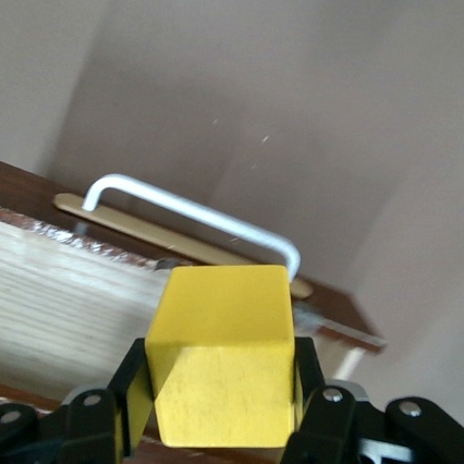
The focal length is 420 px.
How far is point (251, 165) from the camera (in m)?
0.453
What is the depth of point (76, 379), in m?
0.375
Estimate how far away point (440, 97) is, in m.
0.445
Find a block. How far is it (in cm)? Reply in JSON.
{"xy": [221, 354], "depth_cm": 13.4}
